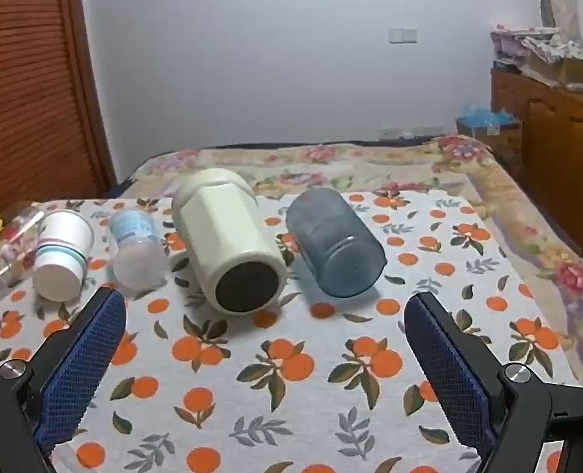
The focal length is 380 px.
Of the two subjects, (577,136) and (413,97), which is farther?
(413,97)

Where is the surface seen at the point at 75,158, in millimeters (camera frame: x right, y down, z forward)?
(-785, -266, 1182)

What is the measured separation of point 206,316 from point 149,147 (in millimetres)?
2297

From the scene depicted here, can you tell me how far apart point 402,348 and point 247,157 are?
1.276m

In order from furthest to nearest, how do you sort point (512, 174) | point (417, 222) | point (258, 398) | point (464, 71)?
point (464, 71) > point (512, 174) > point (417, 222) > point (258, 398)

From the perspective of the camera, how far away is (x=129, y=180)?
1307 millimetres

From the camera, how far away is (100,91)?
213.1 centimetres

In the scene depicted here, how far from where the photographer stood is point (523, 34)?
1475 millimetres

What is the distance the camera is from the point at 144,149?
234.2 cm

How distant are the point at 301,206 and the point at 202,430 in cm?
22.1

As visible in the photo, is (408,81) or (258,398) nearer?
(258,398)

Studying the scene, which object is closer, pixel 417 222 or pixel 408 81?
pixel 417 222

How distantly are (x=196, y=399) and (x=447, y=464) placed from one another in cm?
17.1

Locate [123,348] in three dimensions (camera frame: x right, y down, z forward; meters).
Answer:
(-0.136, 0.097, 0.280)

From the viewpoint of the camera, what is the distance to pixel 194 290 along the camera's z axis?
348 mm

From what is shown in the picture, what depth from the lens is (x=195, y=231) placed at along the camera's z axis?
1.041 ft

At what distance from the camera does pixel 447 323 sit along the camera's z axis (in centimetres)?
9.7

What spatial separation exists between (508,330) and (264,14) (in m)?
2.120

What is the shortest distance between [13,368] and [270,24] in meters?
2.220

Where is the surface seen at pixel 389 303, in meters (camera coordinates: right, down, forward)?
(0.085, 0.059, 0.316)

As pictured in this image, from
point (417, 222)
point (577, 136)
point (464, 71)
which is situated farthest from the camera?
point (464, 71)

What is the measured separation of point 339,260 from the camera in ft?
0.993

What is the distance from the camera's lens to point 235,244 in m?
0.287
